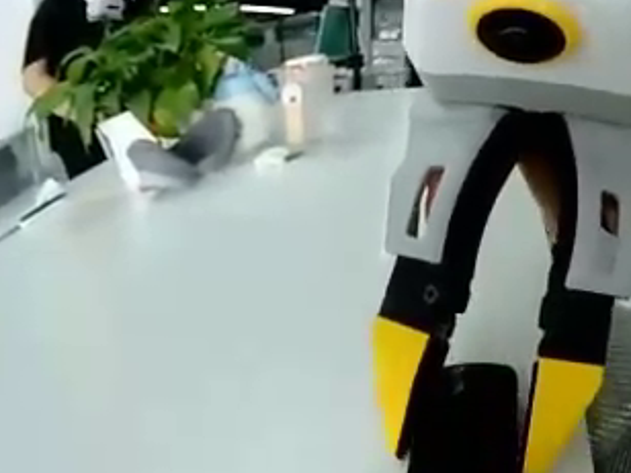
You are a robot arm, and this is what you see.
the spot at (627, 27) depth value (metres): 0.079
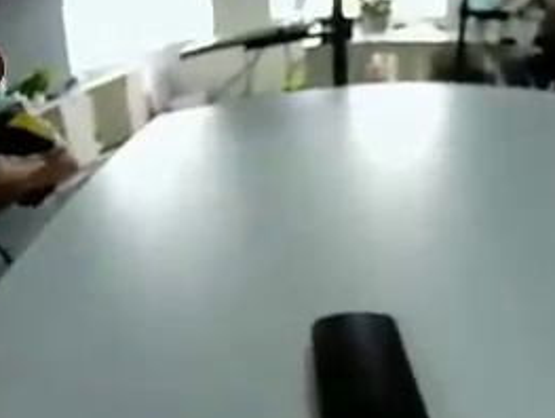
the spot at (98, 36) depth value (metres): 4.015
